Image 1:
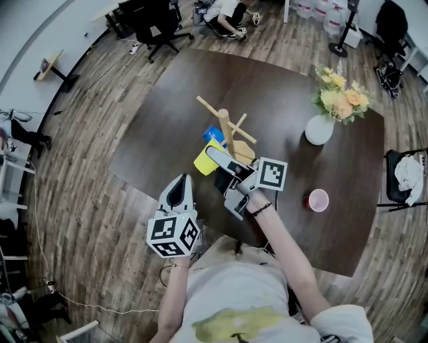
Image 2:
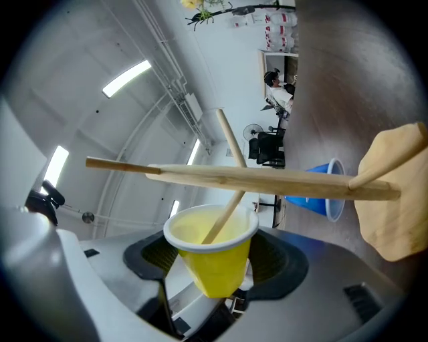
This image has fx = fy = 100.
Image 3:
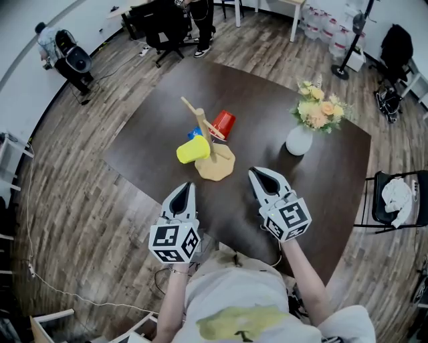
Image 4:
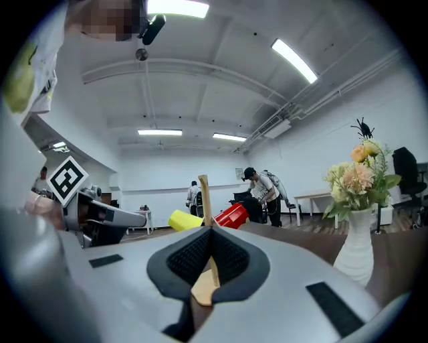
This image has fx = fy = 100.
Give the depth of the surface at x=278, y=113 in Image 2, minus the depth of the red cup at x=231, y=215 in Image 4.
1.10 meters

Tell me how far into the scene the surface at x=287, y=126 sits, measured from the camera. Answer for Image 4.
2.55 meters

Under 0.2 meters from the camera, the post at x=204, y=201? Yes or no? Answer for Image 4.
no

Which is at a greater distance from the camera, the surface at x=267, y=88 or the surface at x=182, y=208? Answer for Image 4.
the surface at x=182, y=208

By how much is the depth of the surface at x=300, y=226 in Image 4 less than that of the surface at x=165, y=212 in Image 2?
1.05 meters

